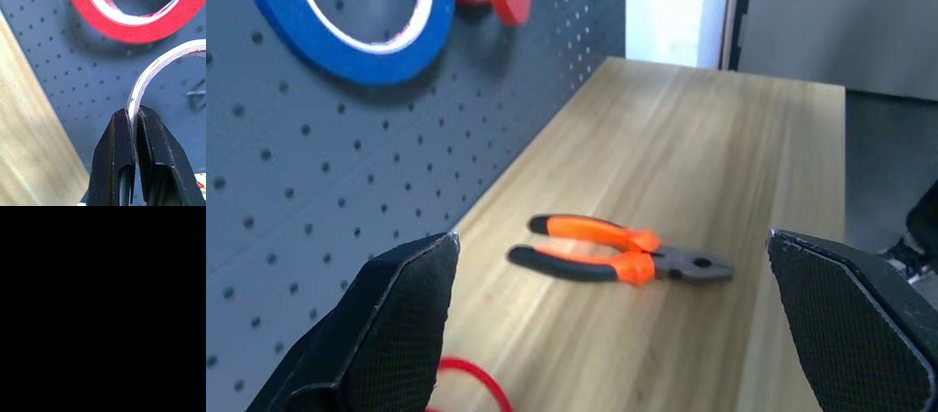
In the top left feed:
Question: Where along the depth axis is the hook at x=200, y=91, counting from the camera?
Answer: 0.170 m

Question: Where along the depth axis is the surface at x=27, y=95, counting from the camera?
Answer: 0.264 m

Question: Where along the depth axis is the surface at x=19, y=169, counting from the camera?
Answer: 0.240 m

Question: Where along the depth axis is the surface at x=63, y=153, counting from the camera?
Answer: 0.301 m

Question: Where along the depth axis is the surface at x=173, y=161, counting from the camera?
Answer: 0.059 m

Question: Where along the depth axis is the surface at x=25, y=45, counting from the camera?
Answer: 0.271 m

